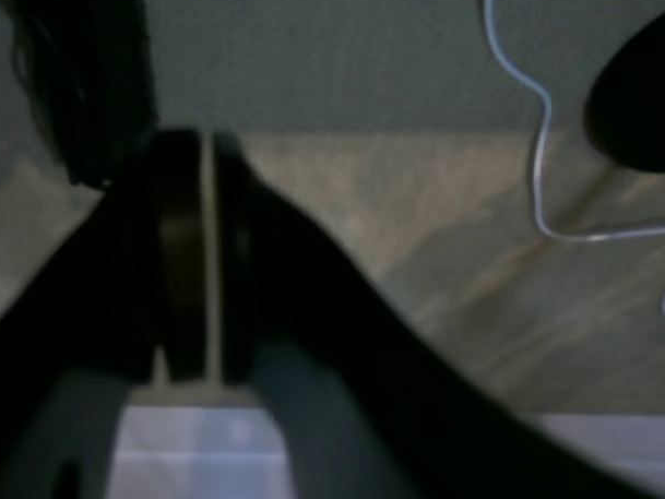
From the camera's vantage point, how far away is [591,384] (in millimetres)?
1145

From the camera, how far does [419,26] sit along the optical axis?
638 millimetres

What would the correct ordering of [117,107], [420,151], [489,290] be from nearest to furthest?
[117,107], [420,151], [489,290]

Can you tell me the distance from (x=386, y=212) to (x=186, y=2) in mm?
368

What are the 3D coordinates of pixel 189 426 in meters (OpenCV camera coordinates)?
(-0.246, 0.303, 1.008)

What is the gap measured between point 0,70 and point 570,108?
2.119ft

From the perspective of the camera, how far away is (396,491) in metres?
0.06

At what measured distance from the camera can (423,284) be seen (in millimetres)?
902

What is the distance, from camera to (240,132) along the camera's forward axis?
0.69 metres

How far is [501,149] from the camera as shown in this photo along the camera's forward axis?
76.5 cm

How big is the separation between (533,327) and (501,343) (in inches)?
2.12

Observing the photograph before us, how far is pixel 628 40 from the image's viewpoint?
696 mm

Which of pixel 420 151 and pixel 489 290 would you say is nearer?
pixel 420 151

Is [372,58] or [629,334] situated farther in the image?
[629,334]

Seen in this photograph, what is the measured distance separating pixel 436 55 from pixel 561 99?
0.16 metres

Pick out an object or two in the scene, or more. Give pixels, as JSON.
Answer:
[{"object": "white cable", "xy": [518, 76]}]

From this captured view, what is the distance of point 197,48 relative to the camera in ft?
1.99

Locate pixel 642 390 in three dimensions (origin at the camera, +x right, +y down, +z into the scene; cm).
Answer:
(51.7, 24.0, 117.7)
